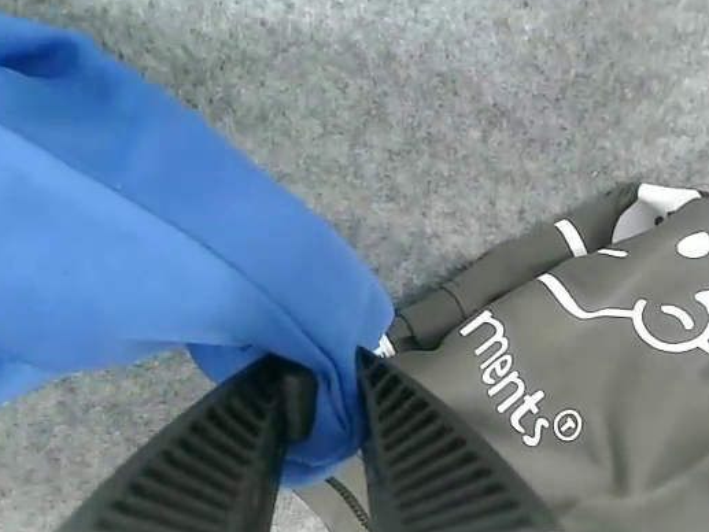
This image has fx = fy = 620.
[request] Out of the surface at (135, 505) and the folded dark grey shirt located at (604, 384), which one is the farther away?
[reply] The folded dark grey shirt located at (604, 384).
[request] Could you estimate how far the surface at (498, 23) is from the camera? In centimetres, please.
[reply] About 20.5 cm.
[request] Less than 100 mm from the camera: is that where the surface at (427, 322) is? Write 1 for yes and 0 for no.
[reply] 0
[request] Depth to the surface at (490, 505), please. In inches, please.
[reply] About 3.4 in.
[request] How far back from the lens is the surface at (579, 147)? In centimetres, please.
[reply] About 21.9 cm.
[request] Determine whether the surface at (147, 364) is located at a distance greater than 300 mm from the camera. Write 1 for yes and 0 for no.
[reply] 0
